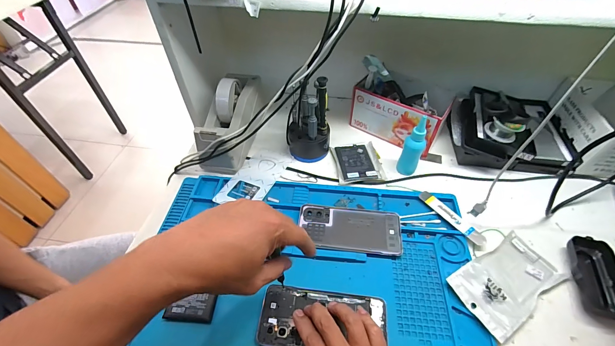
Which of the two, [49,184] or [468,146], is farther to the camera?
[49,184]

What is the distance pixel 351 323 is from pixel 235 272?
154 millimetres

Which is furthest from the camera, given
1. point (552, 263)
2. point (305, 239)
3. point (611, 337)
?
point (552, 263)

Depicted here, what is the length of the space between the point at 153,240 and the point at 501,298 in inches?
16.70

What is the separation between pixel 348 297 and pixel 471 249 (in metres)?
0.205

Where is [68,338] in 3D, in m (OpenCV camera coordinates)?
(-0.172, 0.119, 0.207)

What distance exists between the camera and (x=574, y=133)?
21.31 inches

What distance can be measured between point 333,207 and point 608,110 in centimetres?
61.4

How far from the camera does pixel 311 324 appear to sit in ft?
1.116

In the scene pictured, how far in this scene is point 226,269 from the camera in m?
0.244

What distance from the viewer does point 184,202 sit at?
0.500 metres

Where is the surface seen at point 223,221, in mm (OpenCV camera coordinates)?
(-77, 44, 263)

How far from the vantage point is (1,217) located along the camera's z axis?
1132 mm

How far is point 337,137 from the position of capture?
60.5 cm

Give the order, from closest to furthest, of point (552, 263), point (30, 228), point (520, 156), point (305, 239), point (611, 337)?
point (305, 239), point (611, 337), point (552, 263), point (520, 156), point (30, 228)

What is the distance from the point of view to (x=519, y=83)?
0.607 meters

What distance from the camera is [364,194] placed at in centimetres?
50.0

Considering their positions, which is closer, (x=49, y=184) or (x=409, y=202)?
(x=409, y=202)

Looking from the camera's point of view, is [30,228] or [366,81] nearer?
[366,81]

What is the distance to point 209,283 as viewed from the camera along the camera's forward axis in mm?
240

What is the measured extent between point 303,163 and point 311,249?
0.250 metres

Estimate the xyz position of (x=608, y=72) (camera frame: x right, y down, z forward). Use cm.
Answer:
(61.9, -20.6, 59.3)

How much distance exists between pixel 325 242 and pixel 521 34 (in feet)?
1.749
